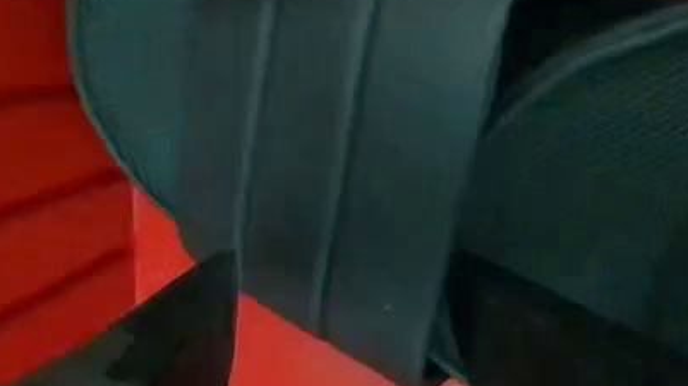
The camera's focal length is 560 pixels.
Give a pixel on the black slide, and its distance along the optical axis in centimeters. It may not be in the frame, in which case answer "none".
column 319, row 191, 10.6 cm
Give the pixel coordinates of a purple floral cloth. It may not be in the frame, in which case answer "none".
none
